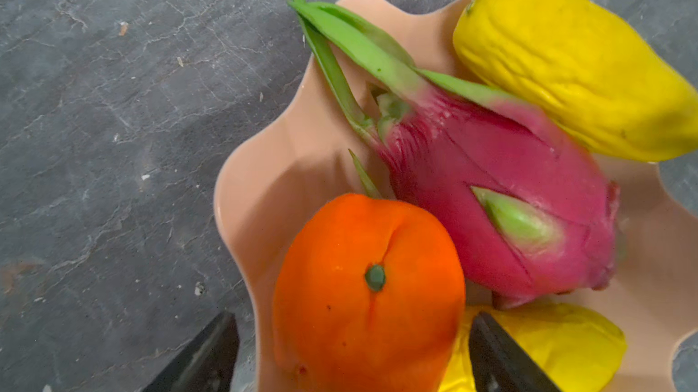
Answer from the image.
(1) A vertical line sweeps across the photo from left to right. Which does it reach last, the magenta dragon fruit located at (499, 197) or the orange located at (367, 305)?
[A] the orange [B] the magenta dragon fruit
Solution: B
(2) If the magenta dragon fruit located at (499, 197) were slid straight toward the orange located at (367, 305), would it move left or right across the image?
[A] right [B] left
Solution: B
